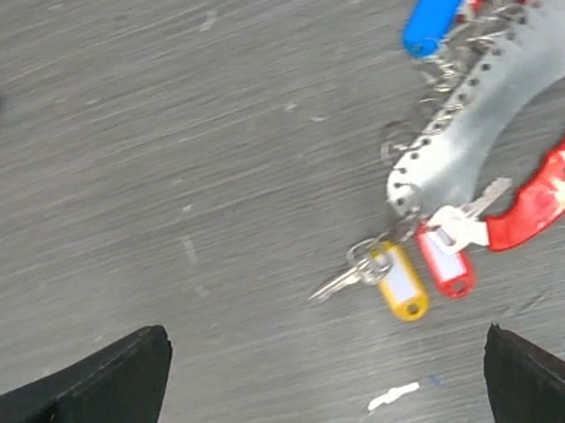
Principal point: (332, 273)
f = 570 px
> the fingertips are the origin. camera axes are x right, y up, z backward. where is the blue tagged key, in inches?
(2.3, 6.4, -6.2)
